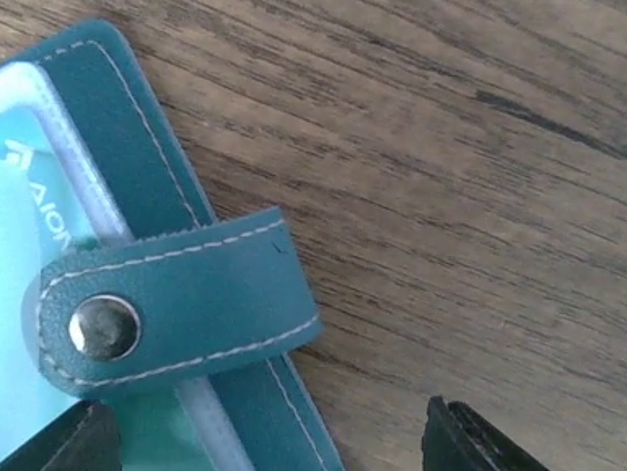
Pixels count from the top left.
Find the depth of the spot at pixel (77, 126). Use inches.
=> 3.8
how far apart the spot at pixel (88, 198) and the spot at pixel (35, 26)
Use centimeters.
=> 3.5
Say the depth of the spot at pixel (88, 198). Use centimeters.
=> 8.8
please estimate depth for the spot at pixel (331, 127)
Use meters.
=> 0.109
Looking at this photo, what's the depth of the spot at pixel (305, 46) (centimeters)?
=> 10.6
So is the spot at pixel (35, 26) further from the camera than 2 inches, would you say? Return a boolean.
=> True
